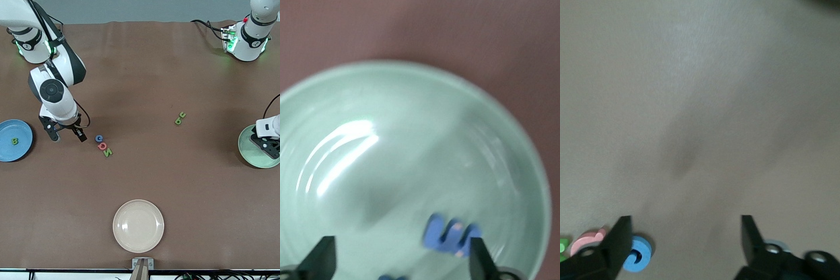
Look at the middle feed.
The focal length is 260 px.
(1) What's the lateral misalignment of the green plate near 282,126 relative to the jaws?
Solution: 2.9 in left.
